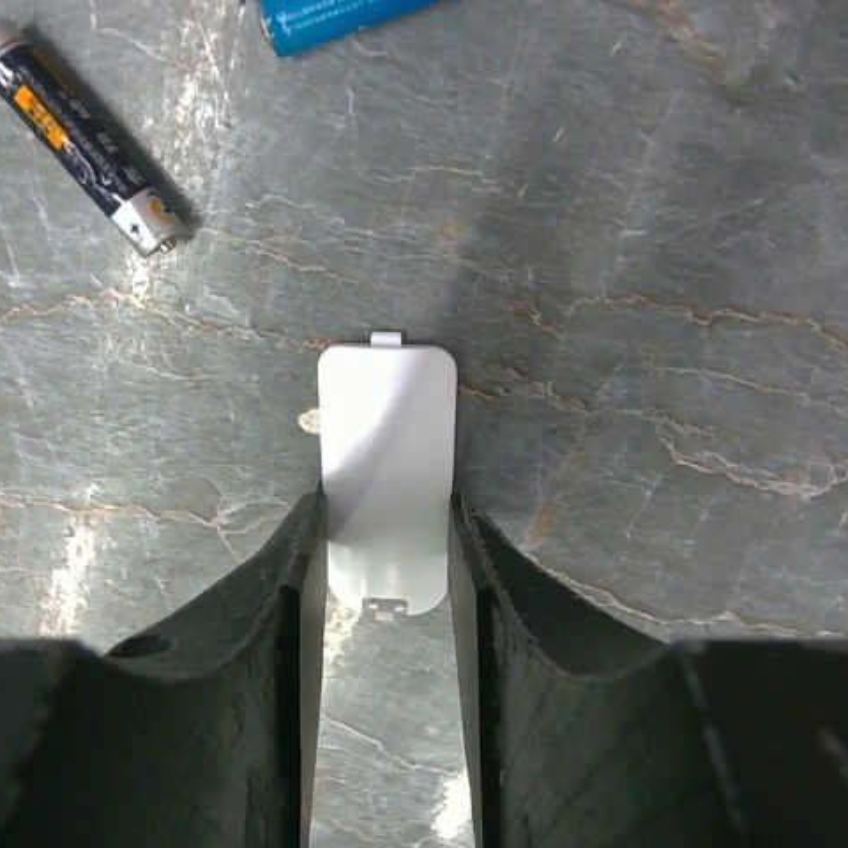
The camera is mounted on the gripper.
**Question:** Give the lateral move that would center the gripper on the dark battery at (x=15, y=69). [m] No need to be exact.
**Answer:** left 0.06 metres

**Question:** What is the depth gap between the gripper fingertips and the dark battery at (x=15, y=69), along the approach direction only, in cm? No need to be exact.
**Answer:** about 4 centimetres

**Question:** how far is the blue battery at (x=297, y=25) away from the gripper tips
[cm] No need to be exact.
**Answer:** about 9 centimetres

